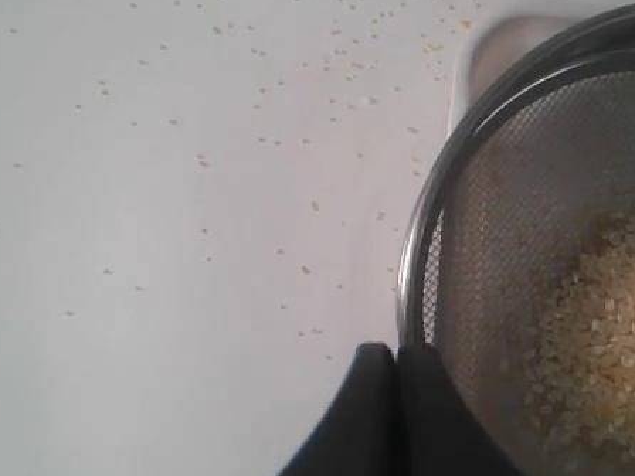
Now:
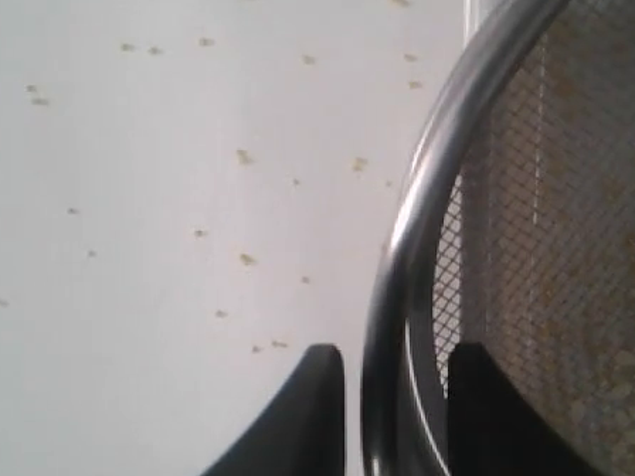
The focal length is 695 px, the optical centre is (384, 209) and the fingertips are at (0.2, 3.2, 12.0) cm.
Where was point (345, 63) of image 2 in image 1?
[379, 159]
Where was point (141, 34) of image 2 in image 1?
[270, 134]
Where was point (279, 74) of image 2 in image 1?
[343, 162]
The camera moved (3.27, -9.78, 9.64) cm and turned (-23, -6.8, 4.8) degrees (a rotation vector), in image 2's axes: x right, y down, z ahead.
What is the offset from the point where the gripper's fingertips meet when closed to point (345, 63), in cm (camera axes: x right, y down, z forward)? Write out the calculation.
Same point in image 1: (379, 159)
Lens distortion: small
Without the rotation = (379, 159) rotated by (23, 6.8, -4.8) degrees = (450, -151)
Shift in y = -151 - 63 = -214 px
Pixels from centre = -151 - 209 = -360 px
Depth = (focal length * move down - pixels from centre * move ahead) / shift = (695 * (-9.78) - (-360) * 9.64) / (-214) = (-6797.1 - (-3470.4)) / (-214) = -3326.7 / (-214) = 15.5 cm
Right of the camera = (x - centre x) * depth / focal length = (345 - 384) * 15.5 / 695 = -0.9 cm
Down from the camera = (y - centre y) * depth / focal length = (63 - 209) * 15.5 / 695 = -3.3 cm
Offset = (right, down, depth) - fingertips = (-0.9, -3.3, 15.5) - (0.2, 3.2, 12.0) = (-1.1, -6.5, 3.5) cm
Would closing now pinch that exact spot? no
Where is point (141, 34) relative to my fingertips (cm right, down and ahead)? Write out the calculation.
Same point in image 1: (270, 134)
Lens distortion: small
Without the rotation = (270, 134) rotated by (23, 6.8, -4.8) degrees = (326, -167)
Shift in y = -167 - 34 = -201 px
Pixels from centre = -167 - 209 = -376 px
Depth = (focal length * move down - pixels from centre * move ahead) / shift = (695 * (-9.78) - (-376) * 9.64) / (-201) = (-6797.1 - (-3624.64)) / (-201) = -3172.46 / (-201) = 15.8 cm
Right of the camera = (x - centre x) * depth / focal length = (141 - 384) * 15.8 / 695 = -5.5 cm
Down from the camera = (y - centre y) * depth / focal length = (34 - 209) * 15.8 / 695 = -4.0 cm
Offset = (right, down, depth) - fingertips = (-5.5, -4.0, 15.8) - (0.2, 3.2, 12.0) = (-5.7, -7.2, 3.8) cm
Would closing now pinch that exact spot? no
